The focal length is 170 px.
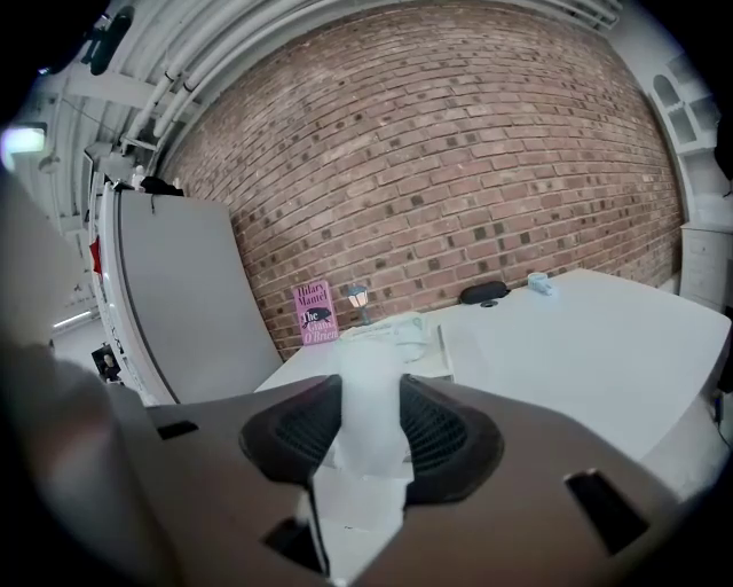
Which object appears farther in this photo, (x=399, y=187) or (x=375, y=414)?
(x=399, y=187)

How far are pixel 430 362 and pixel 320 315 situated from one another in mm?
507

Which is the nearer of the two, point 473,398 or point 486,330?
point 473,398

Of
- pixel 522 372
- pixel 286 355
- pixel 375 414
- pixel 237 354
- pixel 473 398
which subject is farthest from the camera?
pixel 286 355

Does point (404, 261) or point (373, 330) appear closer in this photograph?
point (373, 330)

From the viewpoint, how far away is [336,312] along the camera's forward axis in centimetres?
72.4

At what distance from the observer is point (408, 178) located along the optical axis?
1.781 feet

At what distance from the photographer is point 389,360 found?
4.06 inches

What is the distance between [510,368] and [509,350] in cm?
5.7

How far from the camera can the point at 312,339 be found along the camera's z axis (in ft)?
2.19

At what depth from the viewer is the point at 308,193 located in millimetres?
627

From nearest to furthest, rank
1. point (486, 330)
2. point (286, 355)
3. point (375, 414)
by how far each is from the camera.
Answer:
point (375, 414) → point (486, 330) → point (286, 355)

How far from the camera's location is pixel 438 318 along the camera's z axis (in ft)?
1.81

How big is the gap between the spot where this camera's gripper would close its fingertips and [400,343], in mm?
170

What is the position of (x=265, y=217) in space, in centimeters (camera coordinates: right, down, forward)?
(-47.5, -34.0, 69.3)

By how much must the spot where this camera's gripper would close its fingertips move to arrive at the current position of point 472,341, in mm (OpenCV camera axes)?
(255, 66, 264)

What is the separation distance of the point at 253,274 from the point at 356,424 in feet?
2.97

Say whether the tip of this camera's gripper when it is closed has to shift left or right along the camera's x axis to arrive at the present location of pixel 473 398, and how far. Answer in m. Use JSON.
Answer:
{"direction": "right", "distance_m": 0.054}

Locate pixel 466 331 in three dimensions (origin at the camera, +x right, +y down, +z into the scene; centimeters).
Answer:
(25.9, 10.7, 41.5)

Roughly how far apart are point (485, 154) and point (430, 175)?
0.767 ft

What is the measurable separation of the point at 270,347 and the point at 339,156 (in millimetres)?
888

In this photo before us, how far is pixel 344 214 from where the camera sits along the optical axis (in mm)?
620

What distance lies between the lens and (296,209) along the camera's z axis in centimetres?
65.4

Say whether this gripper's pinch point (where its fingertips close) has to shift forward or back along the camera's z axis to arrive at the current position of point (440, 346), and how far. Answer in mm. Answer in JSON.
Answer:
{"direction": "forward", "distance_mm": 163}

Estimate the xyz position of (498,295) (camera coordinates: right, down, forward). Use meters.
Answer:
(0.441, 0.014, 0.507)

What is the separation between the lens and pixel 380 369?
100 millimetres

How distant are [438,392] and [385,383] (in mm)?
35
